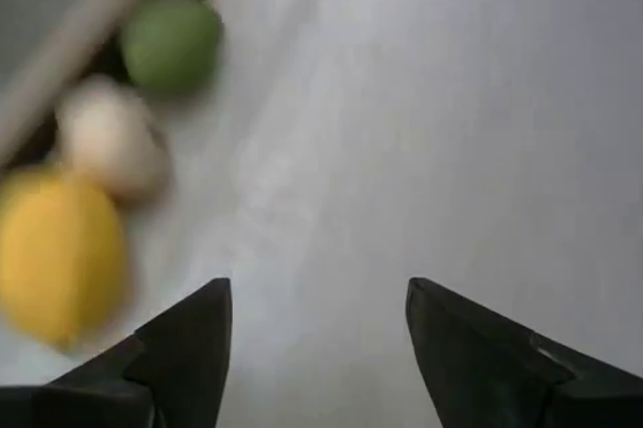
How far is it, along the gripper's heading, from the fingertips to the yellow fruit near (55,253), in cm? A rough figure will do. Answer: Looks like 4 cm.
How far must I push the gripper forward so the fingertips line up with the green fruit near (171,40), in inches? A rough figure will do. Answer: Estimated 5 in.
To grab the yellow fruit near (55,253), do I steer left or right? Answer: Left, judging by the image.
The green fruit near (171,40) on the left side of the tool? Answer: Yes.
